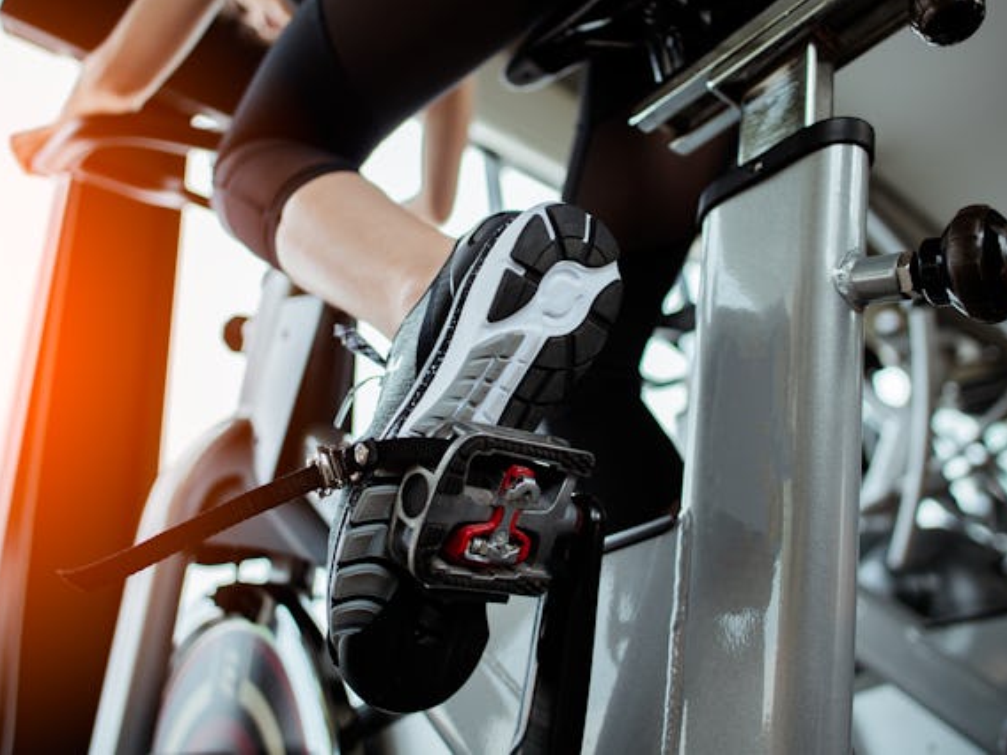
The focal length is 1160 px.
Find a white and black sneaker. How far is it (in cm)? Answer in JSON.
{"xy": [477, 378], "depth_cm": 52.7}
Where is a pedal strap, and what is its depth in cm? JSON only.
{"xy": [257, 502], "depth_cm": 51.2}
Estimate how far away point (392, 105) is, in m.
0.689
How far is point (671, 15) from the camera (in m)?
0.689
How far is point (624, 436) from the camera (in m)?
0.710
